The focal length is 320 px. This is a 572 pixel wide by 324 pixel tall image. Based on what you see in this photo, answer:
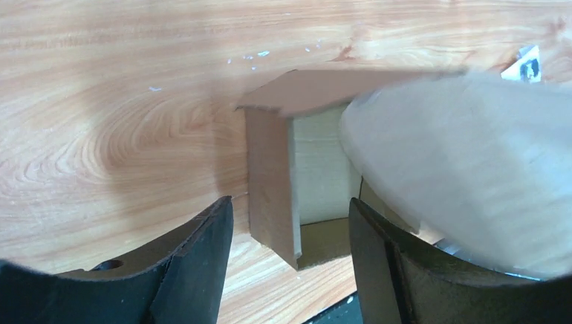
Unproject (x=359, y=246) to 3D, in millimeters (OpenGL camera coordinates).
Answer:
(29, -33, -123)

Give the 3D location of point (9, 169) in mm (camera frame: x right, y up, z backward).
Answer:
(-142, -4, -166)

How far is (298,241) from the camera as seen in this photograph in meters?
0.176

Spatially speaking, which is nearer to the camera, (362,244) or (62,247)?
(362,244)

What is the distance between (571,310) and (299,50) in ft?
0.769

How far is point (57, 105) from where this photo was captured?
0.573 feet

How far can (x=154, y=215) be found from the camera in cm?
20.0

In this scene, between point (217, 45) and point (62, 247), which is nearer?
point (62, 247)

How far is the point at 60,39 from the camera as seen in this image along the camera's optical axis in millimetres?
174

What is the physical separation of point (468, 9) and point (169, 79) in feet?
1.074

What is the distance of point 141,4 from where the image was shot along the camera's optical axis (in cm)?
19.2

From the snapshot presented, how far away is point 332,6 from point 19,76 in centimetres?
21.3

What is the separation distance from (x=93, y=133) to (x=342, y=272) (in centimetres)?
21.4

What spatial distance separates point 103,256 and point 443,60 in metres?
0.343

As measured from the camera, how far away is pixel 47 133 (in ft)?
0.567

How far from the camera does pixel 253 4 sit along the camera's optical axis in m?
0.226

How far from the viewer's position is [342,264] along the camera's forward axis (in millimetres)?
274

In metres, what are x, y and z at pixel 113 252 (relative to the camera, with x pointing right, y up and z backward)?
(-0.102, -0.053, -0.190)

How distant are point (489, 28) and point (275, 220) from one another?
13.85 inches

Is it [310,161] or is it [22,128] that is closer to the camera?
[22,128]

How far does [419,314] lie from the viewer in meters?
0.067

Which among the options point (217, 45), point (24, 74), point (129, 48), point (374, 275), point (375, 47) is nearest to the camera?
point (374, 275)

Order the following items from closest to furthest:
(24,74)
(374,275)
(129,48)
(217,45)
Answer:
1. (374,275)
2. (24,74)
3. (129,48)
4. (217,45)
